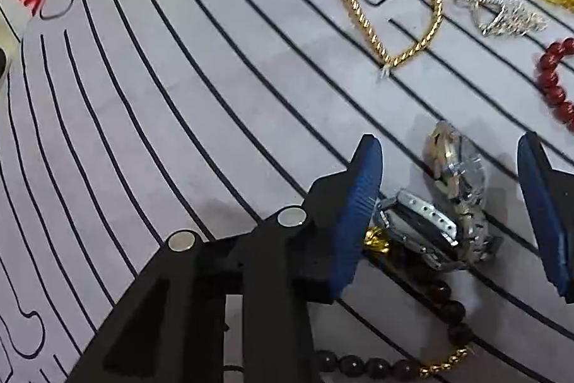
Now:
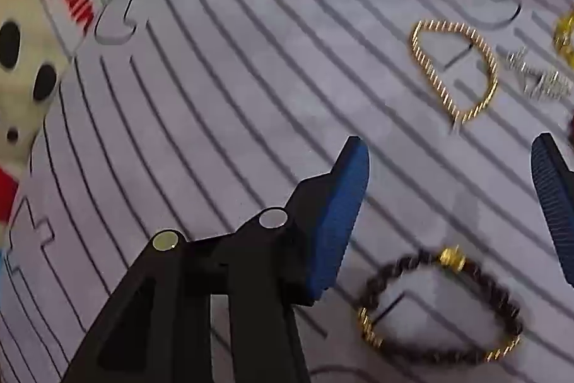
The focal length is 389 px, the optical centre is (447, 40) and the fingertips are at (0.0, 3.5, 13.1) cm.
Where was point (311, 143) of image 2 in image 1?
[220, 100]
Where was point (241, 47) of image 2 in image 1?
[161, 4]
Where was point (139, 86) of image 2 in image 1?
[69, 59]
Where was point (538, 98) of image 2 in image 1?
[496, 34]
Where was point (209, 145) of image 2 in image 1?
[123, 108]
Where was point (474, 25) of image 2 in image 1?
out of view
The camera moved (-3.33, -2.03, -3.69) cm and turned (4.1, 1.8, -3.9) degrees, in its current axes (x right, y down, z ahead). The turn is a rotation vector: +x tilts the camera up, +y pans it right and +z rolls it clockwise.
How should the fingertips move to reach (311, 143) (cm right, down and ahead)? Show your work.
In image 1: (220, 100)
Lens distortion: too large to triangulate
Estimated depth ≈ 16.4 cm
Right of the camera ≈ -6.2 cm
Down from the camera ≈ 4.7 cm
From the fingertips = (right, down, depth) - fingertips = (-6.2, 4.7, 16.4) - (0.0, 3.5, 13.1) = (-6.2, 1.2, 3.3) cm
Would closing now pinch that exact spot? no
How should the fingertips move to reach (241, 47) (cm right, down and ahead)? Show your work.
In image 1: (161, 4)
Lens distortion: too large to triangulate
Estimated depth ≈ 18.5 cm
Right of the camera ≈ -10.9 cm
Down from the camera ≈ 0.3 cm
From the fingertips = (right, down, depth) - fingertips = (-10.9, 0.3, 18.5) - (0.0, 3.5, 13.1) = (-10.9, -3.2, 5.4) cm
Would closing now pinch that exact spot? no
